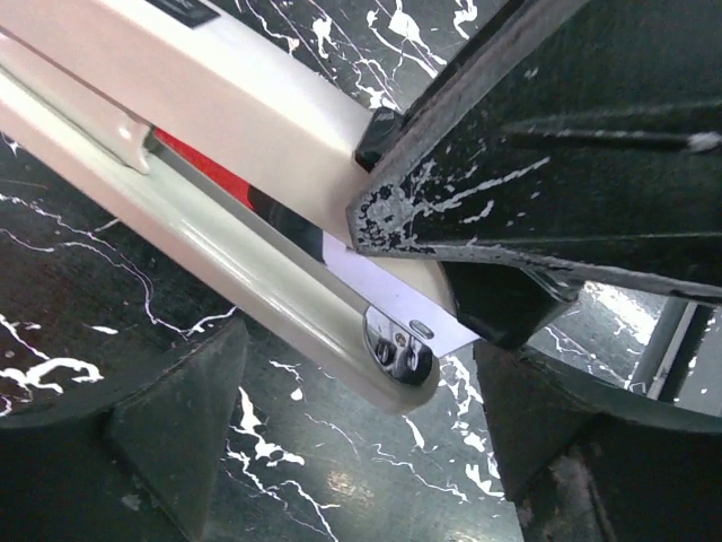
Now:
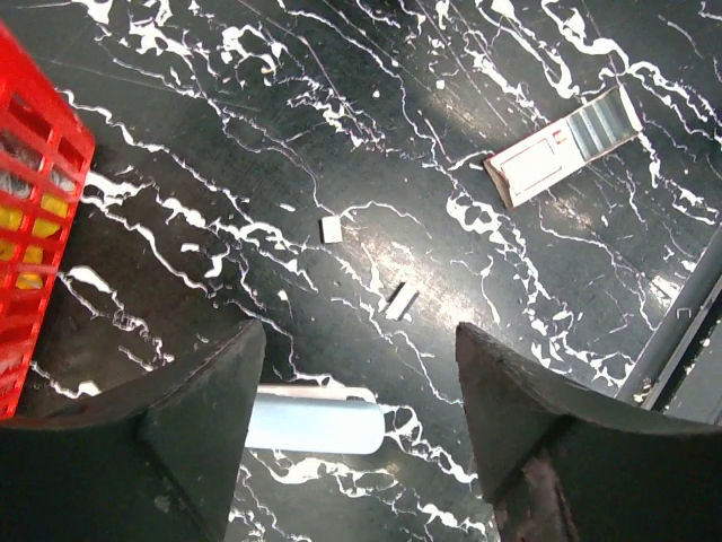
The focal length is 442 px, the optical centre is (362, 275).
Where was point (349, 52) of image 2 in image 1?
hidden
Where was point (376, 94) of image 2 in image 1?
hidden
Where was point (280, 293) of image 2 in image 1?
hidden
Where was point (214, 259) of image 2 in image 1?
out of view
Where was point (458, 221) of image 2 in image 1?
hidden
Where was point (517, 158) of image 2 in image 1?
hidden
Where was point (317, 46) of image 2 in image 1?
hidden
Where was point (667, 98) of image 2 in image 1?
hidden
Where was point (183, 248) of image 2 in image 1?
out of view
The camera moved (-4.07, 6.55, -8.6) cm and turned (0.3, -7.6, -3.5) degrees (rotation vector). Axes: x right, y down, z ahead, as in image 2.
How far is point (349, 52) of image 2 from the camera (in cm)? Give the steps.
Same point in image 1: hidden, so can't triangulate
Depth by eye ~ 30.7 cm
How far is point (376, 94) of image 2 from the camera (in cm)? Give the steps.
Same point in image 1: hidden, so can't triangulate
Depth by eye ~ 31.0 cm
